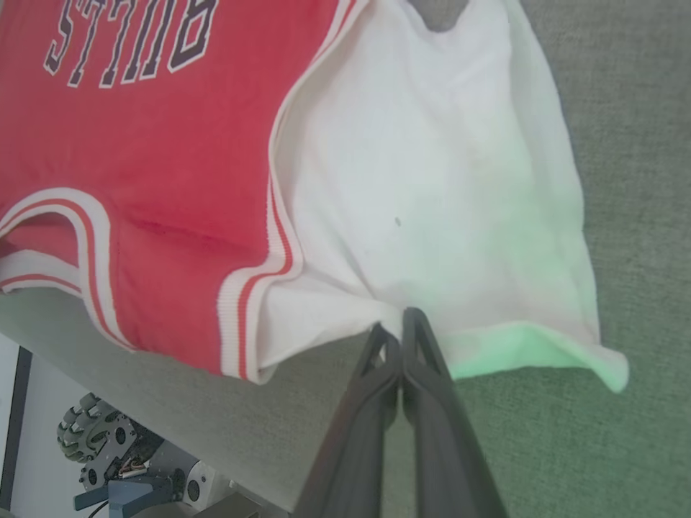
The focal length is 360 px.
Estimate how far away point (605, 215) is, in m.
0.122
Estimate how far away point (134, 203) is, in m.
0.179
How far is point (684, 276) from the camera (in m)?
0.115
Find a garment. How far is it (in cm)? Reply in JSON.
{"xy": [430, 177], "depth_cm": 12.5}
